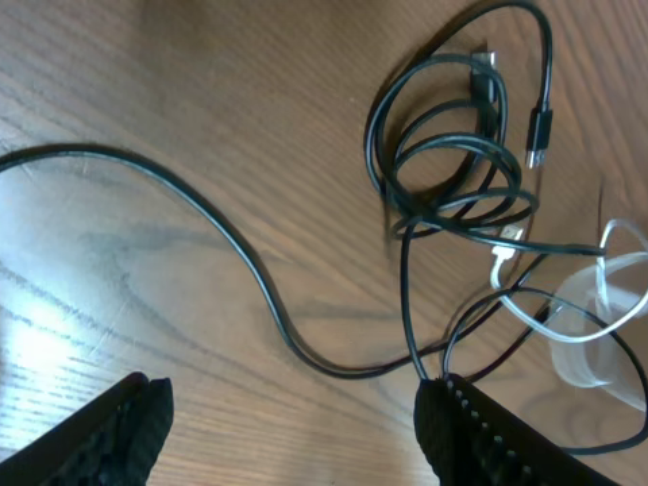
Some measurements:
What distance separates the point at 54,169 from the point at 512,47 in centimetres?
27.0 cm
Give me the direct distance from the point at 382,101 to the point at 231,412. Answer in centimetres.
22.1 cm
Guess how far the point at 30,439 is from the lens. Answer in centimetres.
23.5 cm
